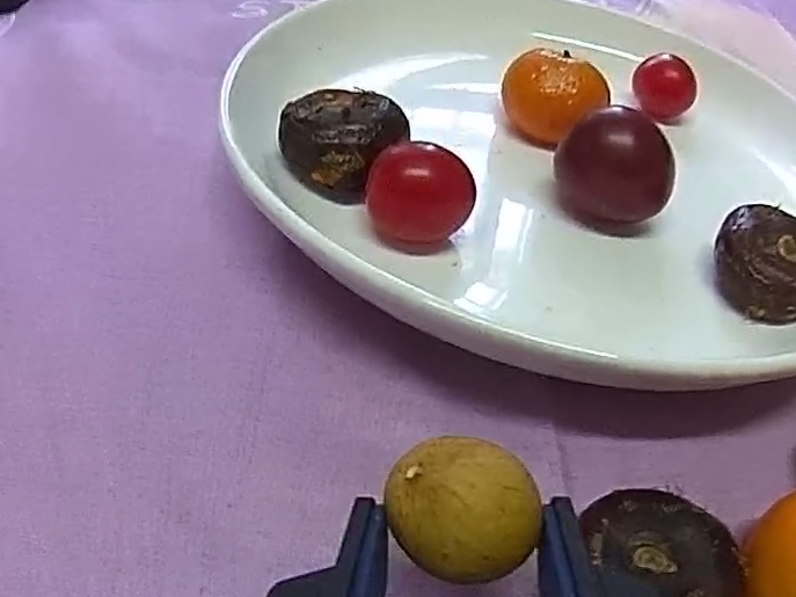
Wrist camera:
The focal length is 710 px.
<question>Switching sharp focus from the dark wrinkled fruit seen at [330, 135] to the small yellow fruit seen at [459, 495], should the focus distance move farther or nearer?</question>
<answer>nearer</answer>
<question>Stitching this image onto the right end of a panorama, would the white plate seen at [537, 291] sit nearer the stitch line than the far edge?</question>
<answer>no</answer>
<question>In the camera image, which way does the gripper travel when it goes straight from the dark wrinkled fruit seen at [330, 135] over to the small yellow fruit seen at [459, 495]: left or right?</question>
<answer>right</answer>
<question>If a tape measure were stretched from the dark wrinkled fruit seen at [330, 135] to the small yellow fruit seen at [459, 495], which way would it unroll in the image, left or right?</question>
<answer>right</answer>
